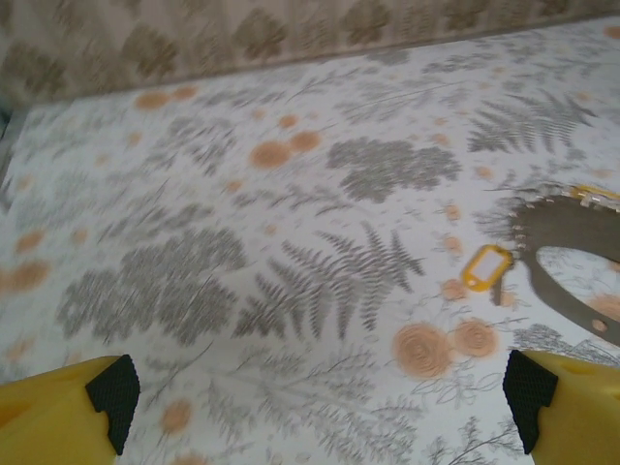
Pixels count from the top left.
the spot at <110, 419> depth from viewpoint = 8.4 centimetres
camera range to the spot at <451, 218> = 33.5 centimetres
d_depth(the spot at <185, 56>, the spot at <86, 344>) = 20.5 centimetres
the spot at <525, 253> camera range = 31.2 centimetres
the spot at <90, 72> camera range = 47.9 centimetres
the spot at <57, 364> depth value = 27.6 centimetres
